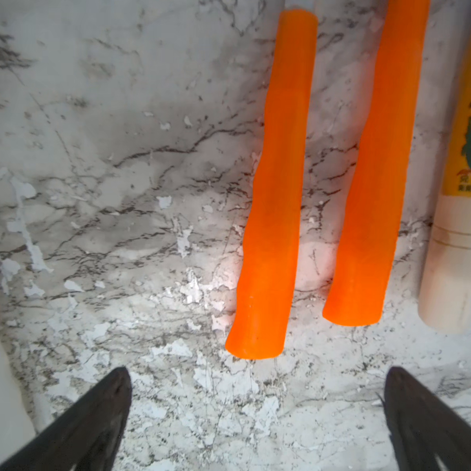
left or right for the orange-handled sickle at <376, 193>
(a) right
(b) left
a

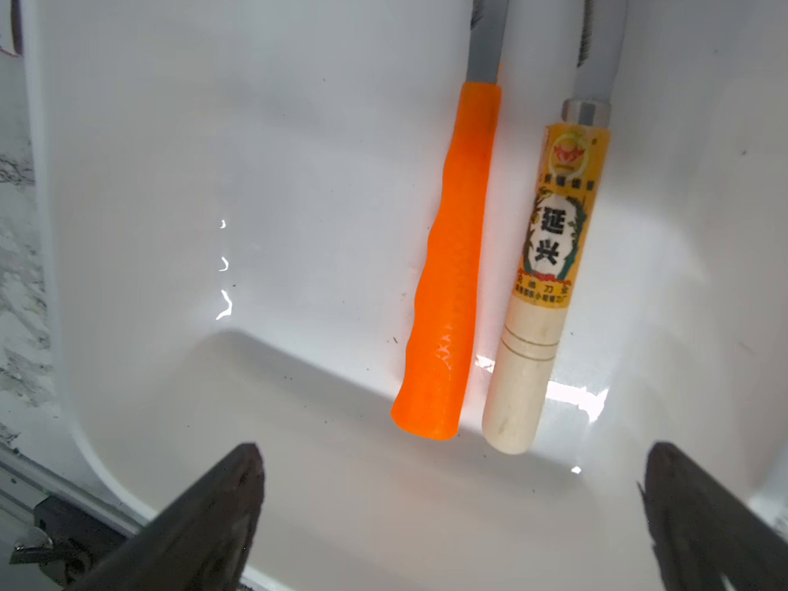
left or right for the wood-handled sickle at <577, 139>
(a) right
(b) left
a

